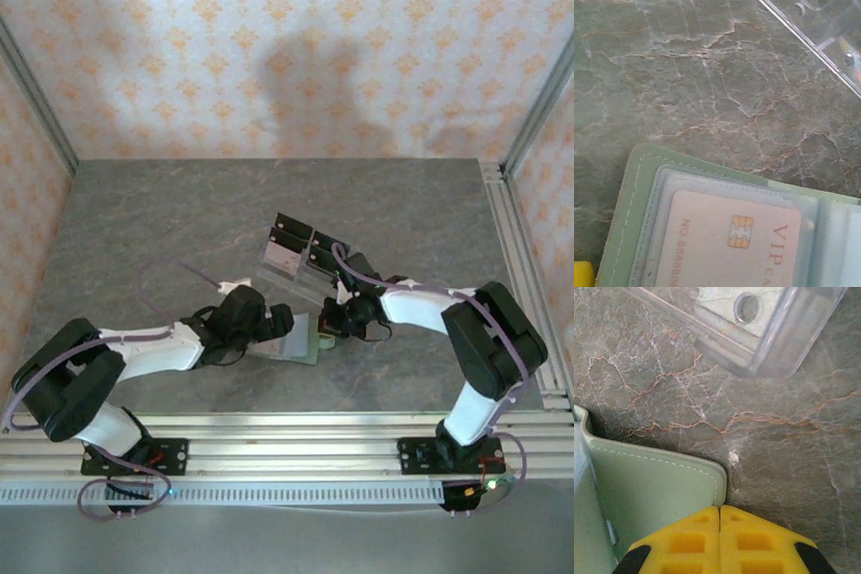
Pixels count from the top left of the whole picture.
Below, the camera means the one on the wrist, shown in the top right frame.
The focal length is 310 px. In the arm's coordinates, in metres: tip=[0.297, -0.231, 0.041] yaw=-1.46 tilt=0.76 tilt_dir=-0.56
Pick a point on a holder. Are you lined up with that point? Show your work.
Holder: at (629, 224)
Where the gripper would land, going straight down: (726, 260)
Error right in the picture ≈ -0.031 m
Error up in the picture ≈ 0.012 m
Picture right, in the arm's axes = (cos(yaw), sin(yaw)) = (cos(-1.46), sin(-1.46)) = (0.111, -0.994)
Picture up, in the arm's axes = (-sin(yaw), cos(yaw)) = (0.994, 0.111)
Move = error right × picture right + error up × picture up = -0.031 × (0.111, -0.994) + 0.012 × (0.994, 0.111) = (0.008, 0.032) m
Goal = tip + move = (0.297, -0.231) + (0.008, 0.032) = (0.305, -0.199) m
Length of the move = √(0.008² + 0.032²) = 0.033 m
Lined up (within 0.02 m)? 0.033 ≥ 0.02, so no
